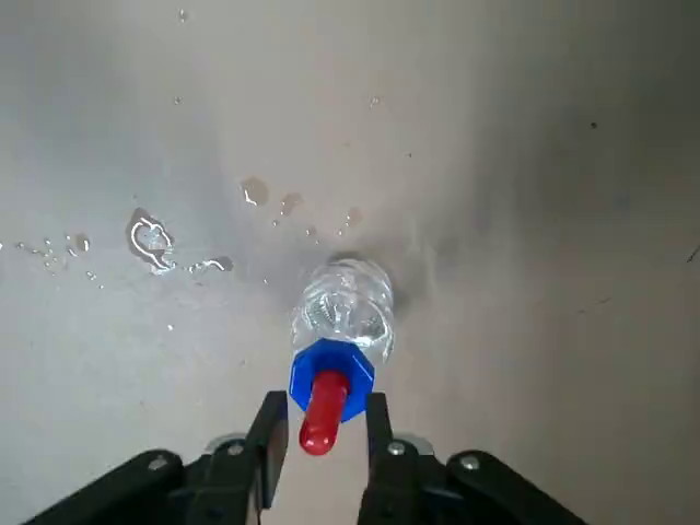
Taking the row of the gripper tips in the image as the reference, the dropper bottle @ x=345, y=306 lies above it.
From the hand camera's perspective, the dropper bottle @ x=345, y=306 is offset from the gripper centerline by 27 mm up.
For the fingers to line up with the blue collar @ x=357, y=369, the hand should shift 11 mm to the right.
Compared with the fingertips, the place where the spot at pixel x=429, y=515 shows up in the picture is lower.
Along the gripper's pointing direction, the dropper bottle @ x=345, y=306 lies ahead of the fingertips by 59 mm.
